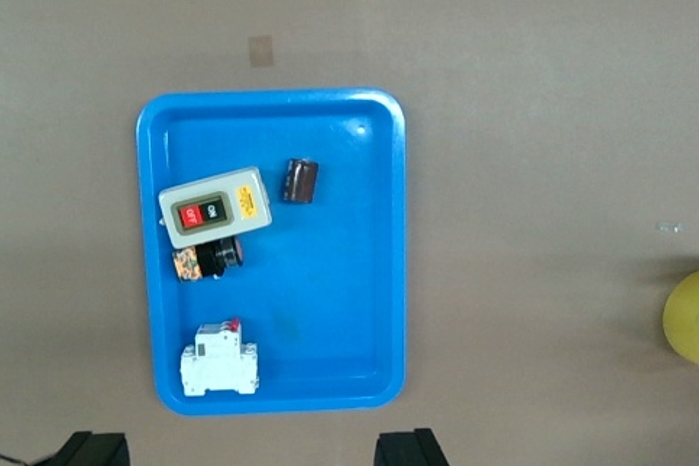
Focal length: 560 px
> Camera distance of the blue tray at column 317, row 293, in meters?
0.608 meters
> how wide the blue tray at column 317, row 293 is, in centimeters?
26.3 centimeters
